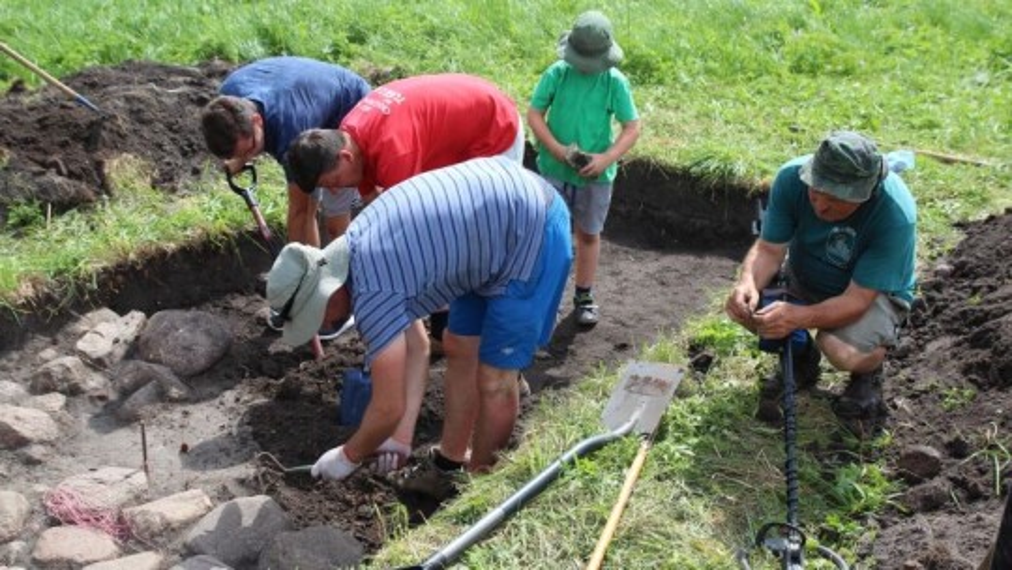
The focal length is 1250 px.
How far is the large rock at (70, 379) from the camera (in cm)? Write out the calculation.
Edge pixels: (31, 378), (110, 384)
Actual size ~ 39.2 cm
Size in the image = sqrt((110 - 31)**2 + (384 - 378)**2) = 79 px
Distance = focal length * actual size / size in the image = 1250 * 39.2 / 79 = 620.3 cm
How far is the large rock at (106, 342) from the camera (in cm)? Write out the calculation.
Edge pixels: (82, 357), (145, 314)
Actual size ~ 39.1 cm
Size in the image = sqrt((145 - 82)**2 + (357 - 314)**2) = 76 px
Distance = focal length * actual size / size in the image = 1250 * 39.1 / 76 = 643.1 cm
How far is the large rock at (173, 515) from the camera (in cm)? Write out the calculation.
Edge pixels: (127, 527), (211, 500)
Actual size ~ 36.2 cm
Size in the image = sqrt((211 - 127)**2 + (527 - 500)**2) = 88 px
Distance = focal length * actual size / size in the image = 1250 * 36.2 / 88 = 514.2 cm
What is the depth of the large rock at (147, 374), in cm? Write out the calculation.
Edge pixels: (112, 380), (188, 388)
Actual size ~ 38.0 cm
Size in the image = sqrt((188 - 112)**2 + (388 - 380)**2) = 76 px
Distance = focal length * actual size / size in the image = 1250 * 38.0 / 76 = 625.0 cm
